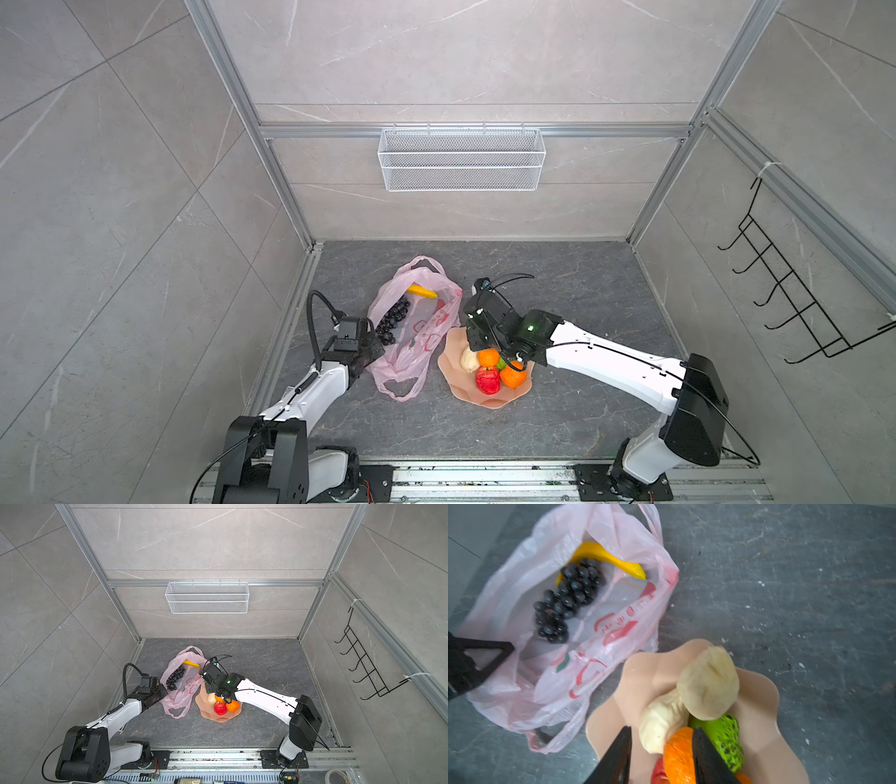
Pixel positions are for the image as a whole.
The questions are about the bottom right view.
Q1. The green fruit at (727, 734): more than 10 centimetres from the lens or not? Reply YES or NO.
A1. YES.

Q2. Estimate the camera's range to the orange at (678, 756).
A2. Roughly 15.4 centimetres.

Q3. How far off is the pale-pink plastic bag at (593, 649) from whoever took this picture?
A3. Roughly 21.1 centimetres.

